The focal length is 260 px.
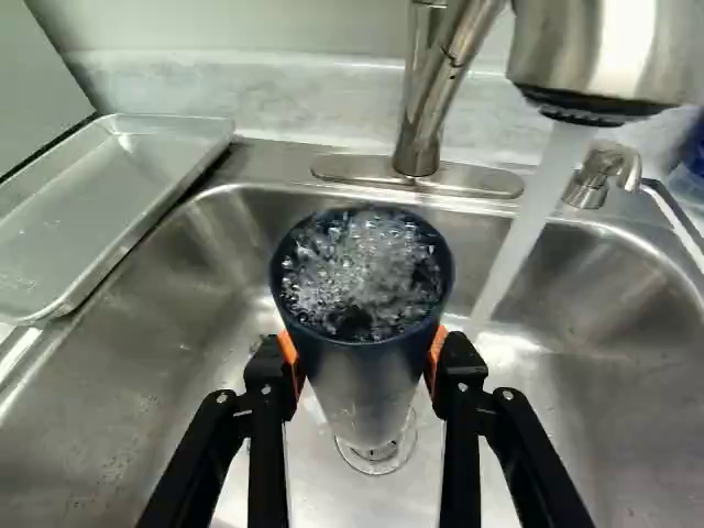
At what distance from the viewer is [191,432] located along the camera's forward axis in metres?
0.103

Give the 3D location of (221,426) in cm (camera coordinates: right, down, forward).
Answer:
(-5.9, 6.3, 10.8)

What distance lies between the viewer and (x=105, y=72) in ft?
1.192

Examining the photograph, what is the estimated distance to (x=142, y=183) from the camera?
0.329 meters

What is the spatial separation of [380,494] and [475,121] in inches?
18.96

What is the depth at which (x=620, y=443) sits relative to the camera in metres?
0.268

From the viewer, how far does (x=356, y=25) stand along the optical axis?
0.990ft

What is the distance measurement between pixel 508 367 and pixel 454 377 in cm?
32.2

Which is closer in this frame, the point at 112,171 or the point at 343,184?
the point at 343,184

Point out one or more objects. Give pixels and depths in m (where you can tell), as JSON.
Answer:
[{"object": "metal tray", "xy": [110, 202], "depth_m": 0.310}, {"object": "sink", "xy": [165, 363], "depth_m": 0.304}, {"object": "cup", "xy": [369, 380]}, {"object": "drain", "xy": [377, 458], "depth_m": 0.341}]

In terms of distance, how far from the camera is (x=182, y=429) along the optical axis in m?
0.334

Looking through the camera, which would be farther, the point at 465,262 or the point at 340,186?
the point at 465,262

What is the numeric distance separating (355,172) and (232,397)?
11.00 inches

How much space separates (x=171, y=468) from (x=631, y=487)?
15.44 inches

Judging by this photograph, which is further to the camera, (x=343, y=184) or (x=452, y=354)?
(x=343, y=184)

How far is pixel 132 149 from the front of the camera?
0.383 metres

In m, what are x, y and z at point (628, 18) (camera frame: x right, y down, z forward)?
(0.068, -0.066, 0.062)

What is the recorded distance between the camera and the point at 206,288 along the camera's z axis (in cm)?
35.1
